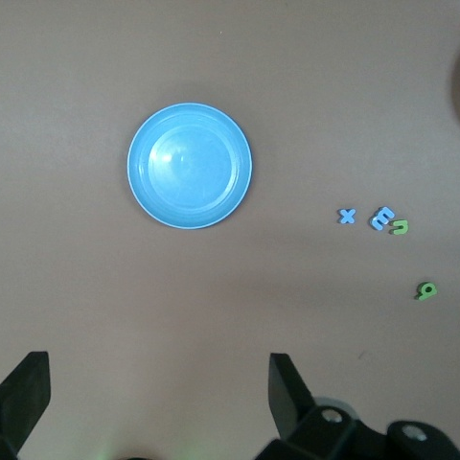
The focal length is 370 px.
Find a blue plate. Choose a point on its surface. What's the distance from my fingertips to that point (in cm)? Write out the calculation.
Where the fingertips would meet: pixel (158, 374), depth ≈ 16.4 cm
Blue plate: pixel (190, 166), depth ≈ 61.3 cm
Forward = object depth - fingertip depth = 61.3 - 16.4 = 44.9 cm
Right of the fingertips ≈ 2.3 cm
Down from the fingertips ≈ -17.4 cm
Distance = √(forward² + right² + down²) = √(44.9² + 2.3² + (-17.4)²) = 48.2 cm
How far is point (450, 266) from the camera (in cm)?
63.5
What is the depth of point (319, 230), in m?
0.631
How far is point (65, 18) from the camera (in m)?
0.589
